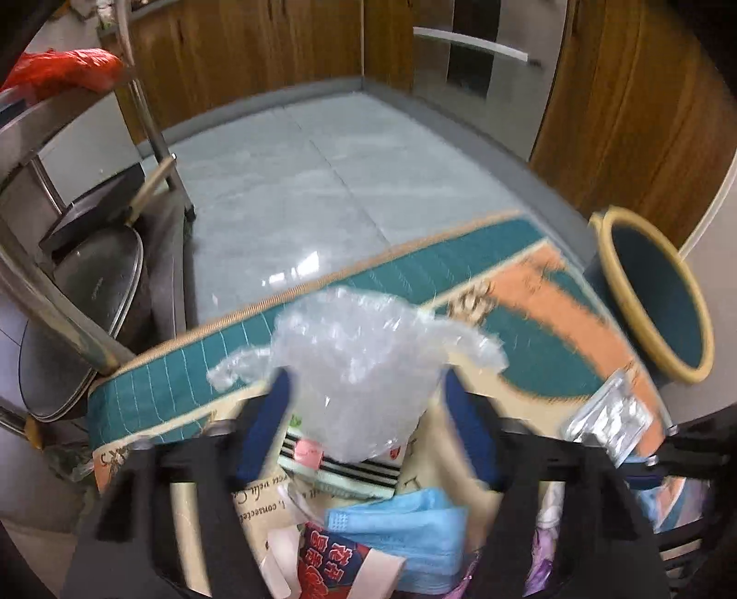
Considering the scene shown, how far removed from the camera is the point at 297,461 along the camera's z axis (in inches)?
5.56

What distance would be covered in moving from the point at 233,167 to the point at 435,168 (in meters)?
0.646

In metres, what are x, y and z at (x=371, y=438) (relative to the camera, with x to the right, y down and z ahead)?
(0.003, 0.058, 0.111)

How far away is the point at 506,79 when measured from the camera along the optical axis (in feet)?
1.625

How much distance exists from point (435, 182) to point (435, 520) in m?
0.757

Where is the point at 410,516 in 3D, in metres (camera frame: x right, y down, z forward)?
(0.023, 0.110, 0.114)

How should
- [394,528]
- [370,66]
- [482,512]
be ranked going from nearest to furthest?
[394,528] → [482,512] → [370,66]

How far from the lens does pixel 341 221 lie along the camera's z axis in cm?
61.6

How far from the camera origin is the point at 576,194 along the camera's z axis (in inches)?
19.32

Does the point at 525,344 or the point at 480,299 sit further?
the point at 480,299

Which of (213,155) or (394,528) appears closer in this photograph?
(394,528)

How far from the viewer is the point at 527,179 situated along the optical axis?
0.619 meters

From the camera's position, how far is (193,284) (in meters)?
0.526

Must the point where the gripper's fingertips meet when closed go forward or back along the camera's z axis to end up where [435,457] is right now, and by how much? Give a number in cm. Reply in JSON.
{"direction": "forward", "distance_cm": 2.8}

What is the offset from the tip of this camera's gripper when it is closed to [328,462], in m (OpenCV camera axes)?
(-0.020, 0.055, 0.011)

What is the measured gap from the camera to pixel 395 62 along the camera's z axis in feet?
2.817

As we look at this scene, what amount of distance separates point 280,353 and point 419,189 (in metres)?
0.677

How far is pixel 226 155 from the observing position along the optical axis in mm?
846

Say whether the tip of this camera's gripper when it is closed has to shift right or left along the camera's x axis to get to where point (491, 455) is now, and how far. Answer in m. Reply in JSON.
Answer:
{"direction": "right", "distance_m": 0.034}

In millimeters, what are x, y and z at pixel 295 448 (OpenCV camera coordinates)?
(-40, 84, 146)

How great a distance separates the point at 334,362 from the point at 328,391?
1.3 centimetres

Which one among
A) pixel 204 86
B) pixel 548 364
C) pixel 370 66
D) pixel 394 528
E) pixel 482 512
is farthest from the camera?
pixel 370 66

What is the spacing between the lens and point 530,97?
0.465 meters

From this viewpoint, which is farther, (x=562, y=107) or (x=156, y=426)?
(x=562, y=107)

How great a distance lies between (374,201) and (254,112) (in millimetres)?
993

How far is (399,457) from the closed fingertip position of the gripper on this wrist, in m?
0.059

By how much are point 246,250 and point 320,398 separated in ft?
1.787
